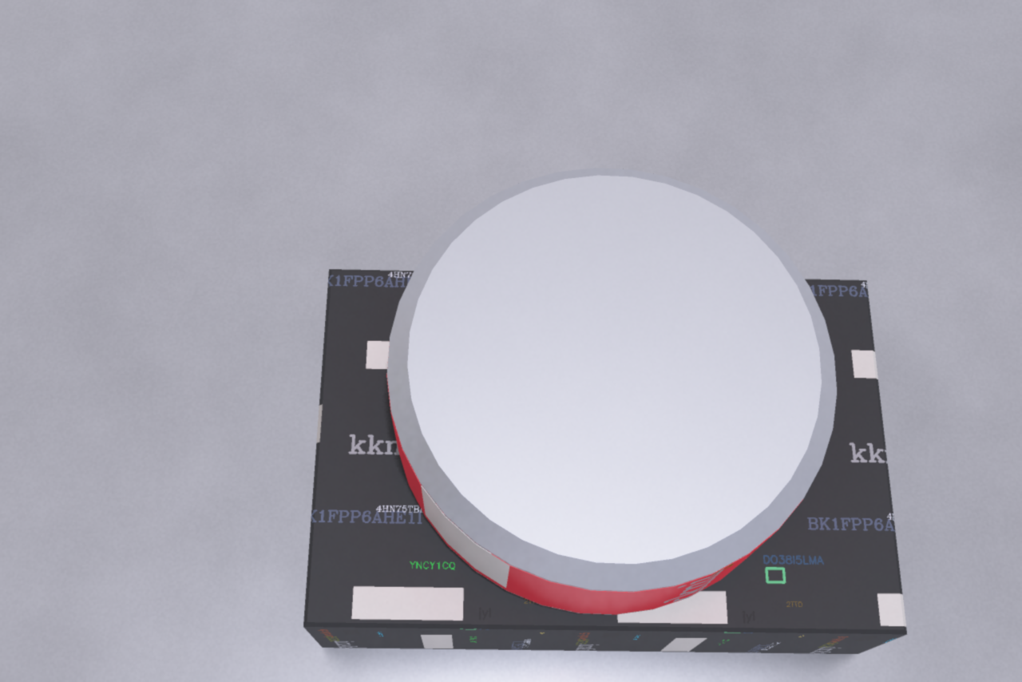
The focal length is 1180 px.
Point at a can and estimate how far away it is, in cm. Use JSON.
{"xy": [608, 389], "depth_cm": 21.6}
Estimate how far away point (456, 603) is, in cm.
23.6
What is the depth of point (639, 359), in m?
0.219
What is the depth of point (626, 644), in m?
0.254
